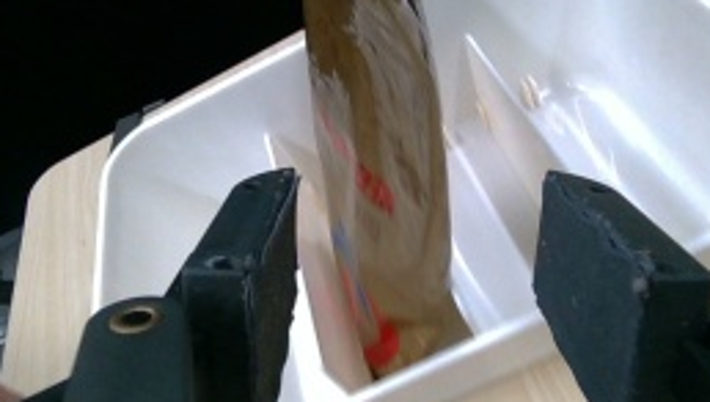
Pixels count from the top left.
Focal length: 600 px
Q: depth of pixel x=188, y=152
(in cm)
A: 28.4 cm
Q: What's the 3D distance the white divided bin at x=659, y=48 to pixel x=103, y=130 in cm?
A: 111.9 cm
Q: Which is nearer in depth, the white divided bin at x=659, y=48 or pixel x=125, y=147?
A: the white divided bin at x=659, y=48
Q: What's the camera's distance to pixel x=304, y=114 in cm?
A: 28.4 cm
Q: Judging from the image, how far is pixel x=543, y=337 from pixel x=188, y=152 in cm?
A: 17.7 cm
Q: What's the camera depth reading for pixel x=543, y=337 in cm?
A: 20.9 cm
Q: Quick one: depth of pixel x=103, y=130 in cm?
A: 116.4 cm
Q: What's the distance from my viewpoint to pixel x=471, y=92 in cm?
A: 29.8 cm
